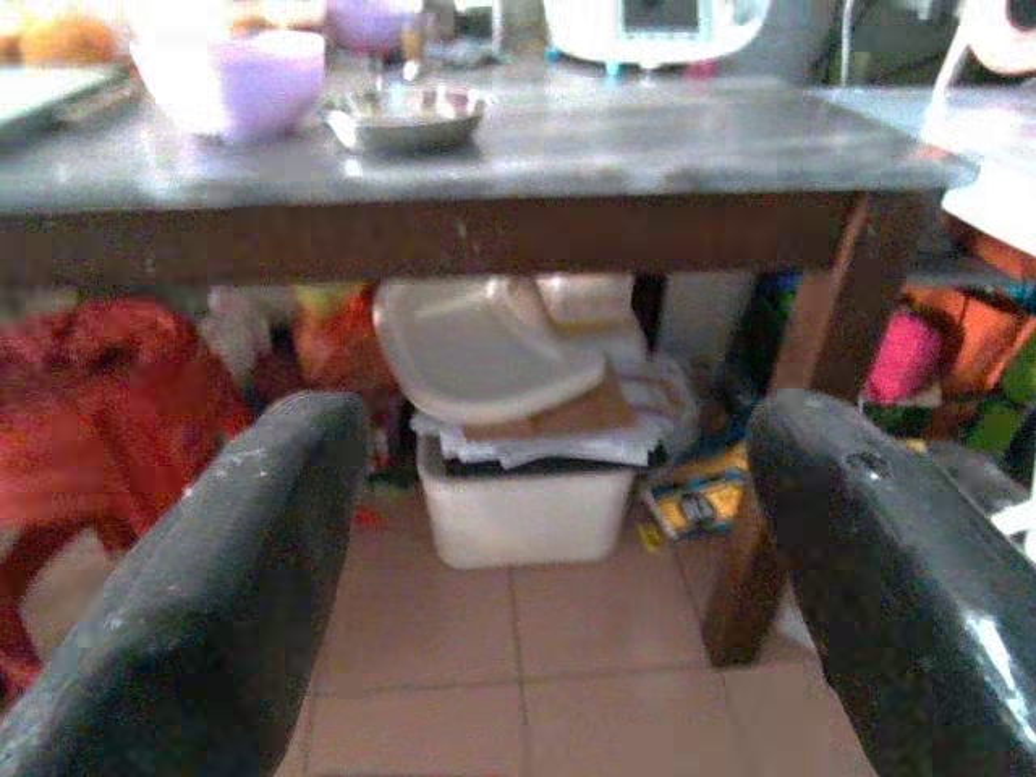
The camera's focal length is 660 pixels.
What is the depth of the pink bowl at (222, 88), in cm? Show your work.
Physical size ≈ 12.6 cm
Opposite edges: (150, 93), (323, 82)
Size in pixels = √((323 - 150)² + (93 - 82)²) = 173 px
Distance from the camera = focal length · physical size / size in pixels = 660 · 12.6 / 173 = 48.1 cm
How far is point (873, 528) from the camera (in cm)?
6.7
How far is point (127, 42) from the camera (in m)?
0.766
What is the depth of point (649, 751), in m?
0.839
